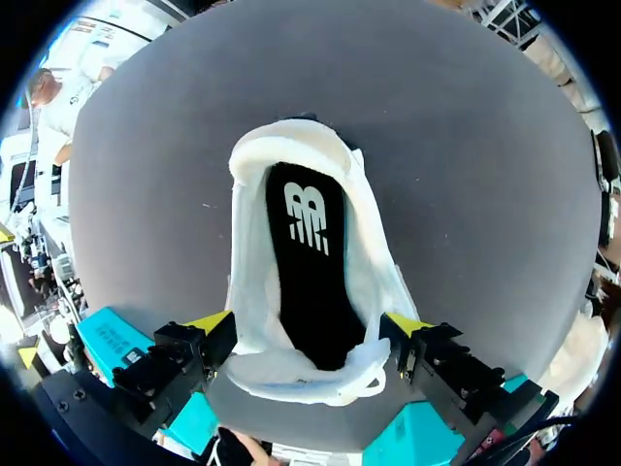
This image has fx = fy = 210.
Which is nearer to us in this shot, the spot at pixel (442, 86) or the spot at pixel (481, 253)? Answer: the spot at pixel (442, 86)
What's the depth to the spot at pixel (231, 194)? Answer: approximately 20.5 centimeters
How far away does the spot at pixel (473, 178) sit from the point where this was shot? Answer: approximately 15.7 centimeters
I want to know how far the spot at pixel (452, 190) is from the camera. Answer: approximately 16.6 centimeters
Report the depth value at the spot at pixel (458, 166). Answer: approximately 15.9 centimeters
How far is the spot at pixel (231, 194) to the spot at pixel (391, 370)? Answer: approximately 30.1 centimeters
